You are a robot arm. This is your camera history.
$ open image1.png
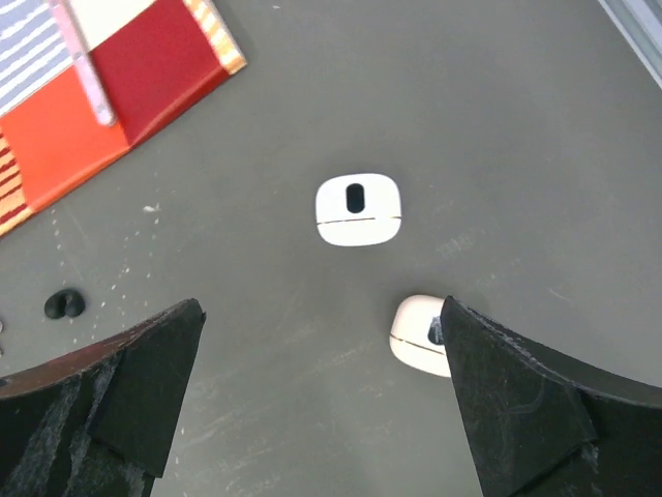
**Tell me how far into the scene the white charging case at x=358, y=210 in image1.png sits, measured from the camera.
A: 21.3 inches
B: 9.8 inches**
B

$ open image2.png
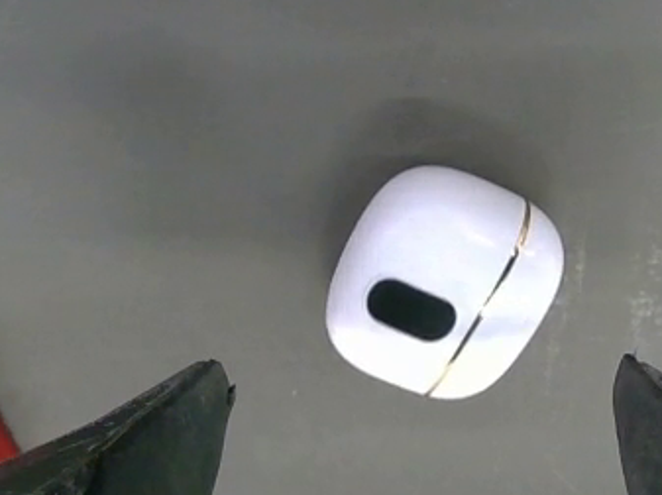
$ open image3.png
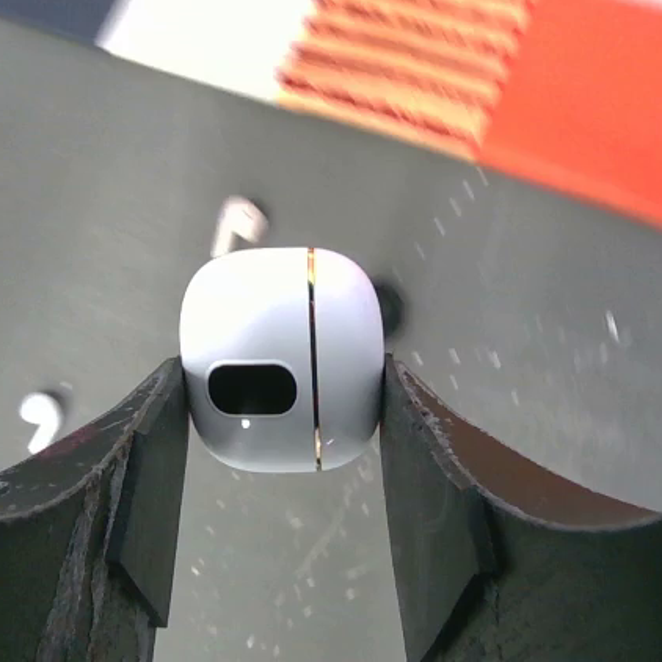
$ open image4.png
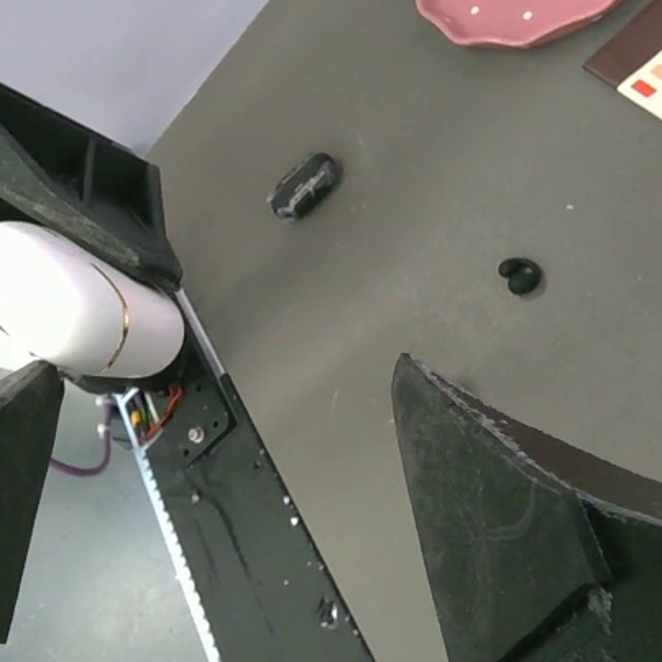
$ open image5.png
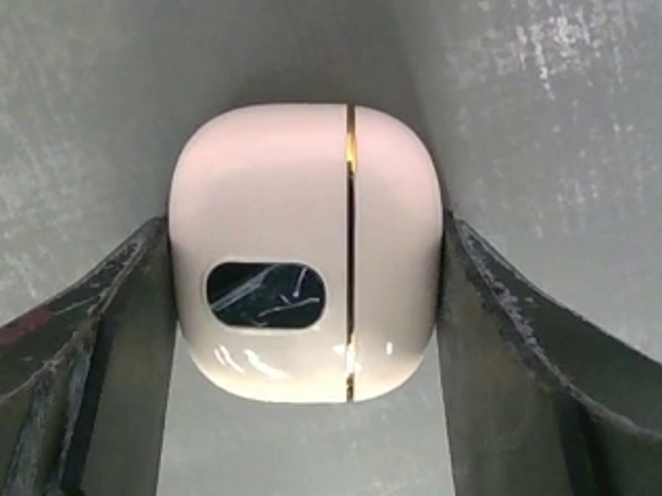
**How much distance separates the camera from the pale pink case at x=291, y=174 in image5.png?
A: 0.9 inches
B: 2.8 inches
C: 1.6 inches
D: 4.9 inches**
D

